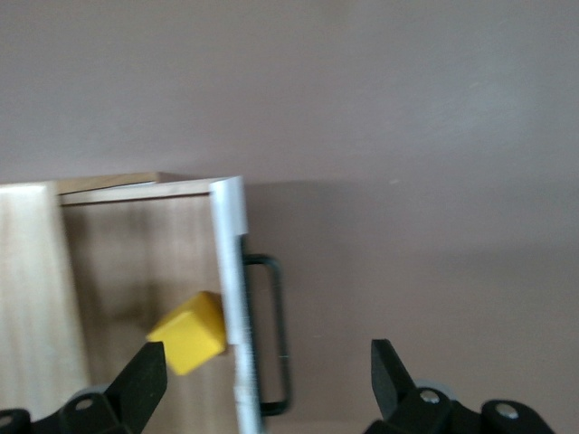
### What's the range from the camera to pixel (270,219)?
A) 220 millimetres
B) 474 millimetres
B

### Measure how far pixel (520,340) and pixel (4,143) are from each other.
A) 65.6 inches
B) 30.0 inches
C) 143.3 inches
B

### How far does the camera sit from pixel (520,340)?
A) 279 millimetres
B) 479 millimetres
B

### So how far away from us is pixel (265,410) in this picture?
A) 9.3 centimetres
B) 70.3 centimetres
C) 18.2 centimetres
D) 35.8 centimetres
D

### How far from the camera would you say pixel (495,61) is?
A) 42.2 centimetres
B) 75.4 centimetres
A

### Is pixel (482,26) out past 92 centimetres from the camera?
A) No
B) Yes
A

